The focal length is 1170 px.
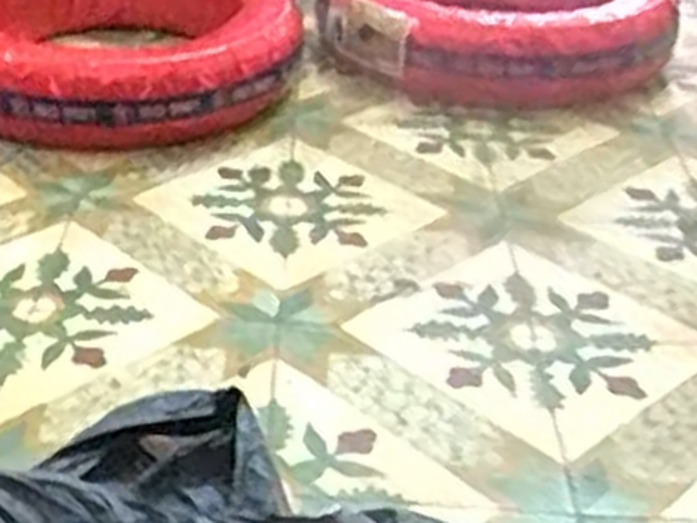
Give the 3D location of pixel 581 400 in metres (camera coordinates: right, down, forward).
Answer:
(0.169, 0.101, 0.887)

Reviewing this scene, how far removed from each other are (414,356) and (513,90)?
1.542ft

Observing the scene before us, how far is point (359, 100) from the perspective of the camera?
134.6 cm

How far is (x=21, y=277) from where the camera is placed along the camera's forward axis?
981mm

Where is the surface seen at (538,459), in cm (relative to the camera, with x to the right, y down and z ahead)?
(12.7, 13.4, 82.2)

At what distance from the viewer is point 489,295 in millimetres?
1003

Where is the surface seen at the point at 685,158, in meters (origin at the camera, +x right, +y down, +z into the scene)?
(0.349, -0.108, 1.262)

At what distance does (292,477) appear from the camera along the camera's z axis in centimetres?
78.5

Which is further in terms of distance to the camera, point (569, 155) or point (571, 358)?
point (569, 155)

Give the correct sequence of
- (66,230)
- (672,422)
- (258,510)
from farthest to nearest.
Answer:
(66,230) → (672,422) → (258,510)

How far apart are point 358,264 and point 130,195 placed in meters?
0.244

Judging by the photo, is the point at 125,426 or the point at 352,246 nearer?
the point at 125,426

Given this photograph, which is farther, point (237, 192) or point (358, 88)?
point (358, 88)

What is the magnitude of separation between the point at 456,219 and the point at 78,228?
0.355m

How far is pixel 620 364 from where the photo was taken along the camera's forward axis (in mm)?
919

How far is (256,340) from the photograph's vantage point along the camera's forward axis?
3.046 feet

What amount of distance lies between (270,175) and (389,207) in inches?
5.25

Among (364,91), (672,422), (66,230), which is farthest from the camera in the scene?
(364,91)

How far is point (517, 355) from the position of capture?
0.925 m

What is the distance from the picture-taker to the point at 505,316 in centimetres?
97.9

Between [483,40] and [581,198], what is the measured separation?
0.238 m

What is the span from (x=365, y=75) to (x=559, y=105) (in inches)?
8.64

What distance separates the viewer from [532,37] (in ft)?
4.400
